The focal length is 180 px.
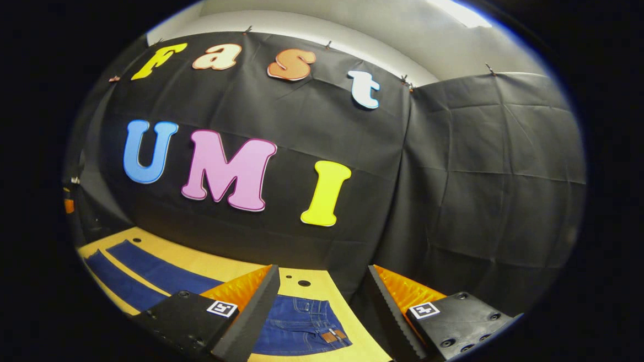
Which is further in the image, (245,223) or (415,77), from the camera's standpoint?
(415,77)

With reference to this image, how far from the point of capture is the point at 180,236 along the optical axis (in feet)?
1.95

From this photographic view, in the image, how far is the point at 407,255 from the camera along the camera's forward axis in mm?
737

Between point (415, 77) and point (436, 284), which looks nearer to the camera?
point (436, 284)

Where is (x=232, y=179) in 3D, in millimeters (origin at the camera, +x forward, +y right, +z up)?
(651, -361, 8)

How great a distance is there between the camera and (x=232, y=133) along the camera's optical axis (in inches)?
25.36

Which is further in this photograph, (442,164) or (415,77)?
(415,77)

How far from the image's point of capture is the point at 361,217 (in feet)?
2.86

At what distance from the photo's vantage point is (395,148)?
36.83 inches

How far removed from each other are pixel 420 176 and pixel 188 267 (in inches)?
46.77

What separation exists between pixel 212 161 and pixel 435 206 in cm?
100.6

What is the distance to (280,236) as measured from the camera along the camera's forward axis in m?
0.73

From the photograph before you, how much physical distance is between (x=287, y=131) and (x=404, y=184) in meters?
0.67

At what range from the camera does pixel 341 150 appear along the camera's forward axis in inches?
32.20

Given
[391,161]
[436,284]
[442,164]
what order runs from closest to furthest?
[436,284], [442,164], [391,161]

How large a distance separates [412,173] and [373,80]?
68.4 cm

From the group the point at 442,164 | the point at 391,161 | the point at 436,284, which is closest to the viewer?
the point at 436,284

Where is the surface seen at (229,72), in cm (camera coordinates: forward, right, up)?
(61.6, -45.1, 61.0)

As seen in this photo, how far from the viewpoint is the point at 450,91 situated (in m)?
0.69

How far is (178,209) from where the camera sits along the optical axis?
582 millimetres

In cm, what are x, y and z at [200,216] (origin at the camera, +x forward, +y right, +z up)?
(62.1, -52.6, -16.7)

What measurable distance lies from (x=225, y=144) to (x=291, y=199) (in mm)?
387

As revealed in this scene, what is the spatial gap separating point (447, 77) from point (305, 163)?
6.335 feet
